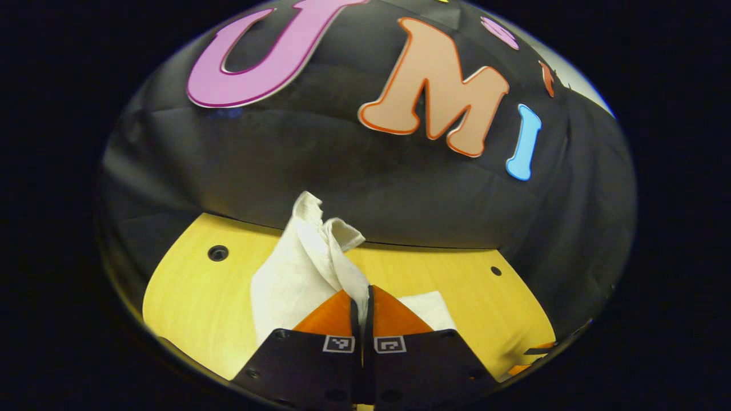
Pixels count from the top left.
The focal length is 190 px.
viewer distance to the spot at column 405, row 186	38.5 cm
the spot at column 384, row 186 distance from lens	38.0 cm
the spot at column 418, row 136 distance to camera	31.7 cm
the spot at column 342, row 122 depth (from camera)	29.1 cm
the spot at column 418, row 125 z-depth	30.2 cm
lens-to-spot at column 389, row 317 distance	9.3 cm
